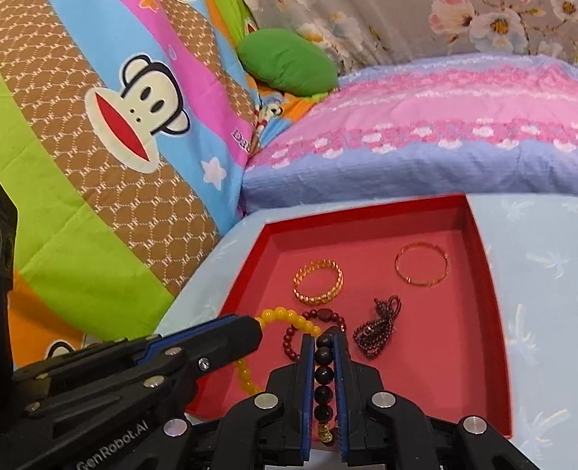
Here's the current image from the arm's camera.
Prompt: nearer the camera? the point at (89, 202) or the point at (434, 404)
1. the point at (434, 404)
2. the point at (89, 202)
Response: 1.

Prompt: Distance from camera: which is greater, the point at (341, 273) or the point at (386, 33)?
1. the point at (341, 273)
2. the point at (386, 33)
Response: 2.

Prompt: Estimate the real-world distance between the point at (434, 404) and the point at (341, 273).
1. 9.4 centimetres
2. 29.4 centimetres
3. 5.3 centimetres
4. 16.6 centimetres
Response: 4.

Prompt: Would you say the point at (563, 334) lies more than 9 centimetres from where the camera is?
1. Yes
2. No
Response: 1.

